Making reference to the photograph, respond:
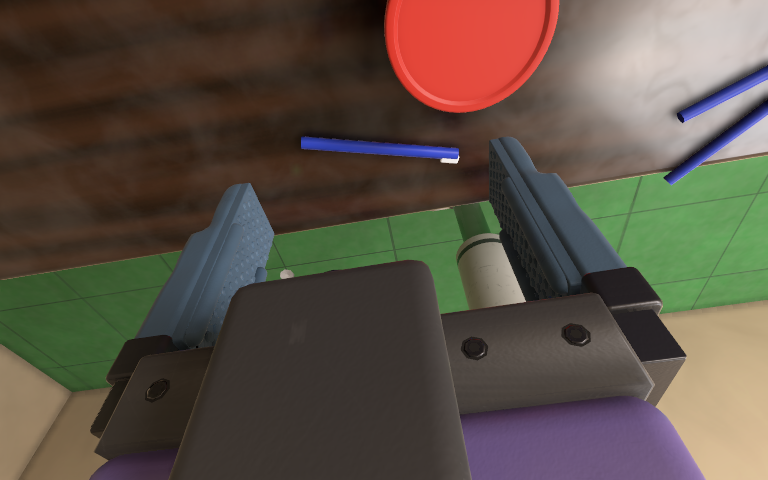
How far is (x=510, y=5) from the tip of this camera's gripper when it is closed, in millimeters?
138

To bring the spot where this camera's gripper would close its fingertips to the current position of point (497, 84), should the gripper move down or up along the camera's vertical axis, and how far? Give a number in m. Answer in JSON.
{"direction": "up", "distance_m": 0.075}

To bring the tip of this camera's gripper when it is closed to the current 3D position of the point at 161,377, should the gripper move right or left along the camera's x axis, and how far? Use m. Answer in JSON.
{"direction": "left", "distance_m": 0.040}

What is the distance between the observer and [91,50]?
0.262m

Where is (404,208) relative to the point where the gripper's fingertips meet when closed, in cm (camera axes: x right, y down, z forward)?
(2.4, -0.9, 20.4)

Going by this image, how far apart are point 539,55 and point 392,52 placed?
0.283 ft

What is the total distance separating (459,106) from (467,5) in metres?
0.055

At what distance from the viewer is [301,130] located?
30.6 cm

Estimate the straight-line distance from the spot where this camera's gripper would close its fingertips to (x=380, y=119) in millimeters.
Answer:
165

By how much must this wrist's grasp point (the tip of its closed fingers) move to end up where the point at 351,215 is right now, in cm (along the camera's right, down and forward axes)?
(-2.7, -0.3, 20.7)

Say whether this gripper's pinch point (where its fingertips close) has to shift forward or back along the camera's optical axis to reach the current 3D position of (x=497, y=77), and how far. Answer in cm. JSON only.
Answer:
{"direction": "forward", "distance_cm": 7.3}

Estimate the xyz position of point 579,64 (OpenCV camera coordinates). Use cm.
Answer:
(14.6, -13.1, 28.1)

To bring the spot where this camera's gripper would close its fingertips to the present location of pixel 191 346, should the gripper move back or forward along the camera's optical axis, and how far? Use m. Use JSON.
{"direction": "back", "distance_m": 0.059}

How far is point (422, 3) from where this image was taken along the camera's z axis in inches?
7.99

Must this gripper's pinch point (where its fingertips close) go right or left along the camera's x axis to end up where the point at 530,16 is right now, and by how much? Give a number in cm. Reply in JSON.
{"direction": "right", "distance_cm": 8.6}

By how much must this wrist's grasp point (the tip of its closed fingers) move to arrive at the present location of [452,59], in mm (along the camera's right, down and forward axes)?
(45, -86, 65)

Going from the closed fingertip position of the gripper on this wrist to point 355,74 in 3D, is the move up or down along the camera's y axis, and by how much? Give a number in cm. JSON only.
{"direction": "up", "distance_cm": 10.2}

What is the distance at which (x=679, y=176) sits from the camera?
33.8cm

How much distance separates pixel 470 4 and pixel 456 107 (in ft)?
0.183

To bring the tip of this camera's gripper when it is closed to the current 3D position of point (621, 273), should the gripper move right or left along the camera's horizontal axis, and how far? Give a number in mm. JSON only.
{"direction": "right", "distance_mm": 58}
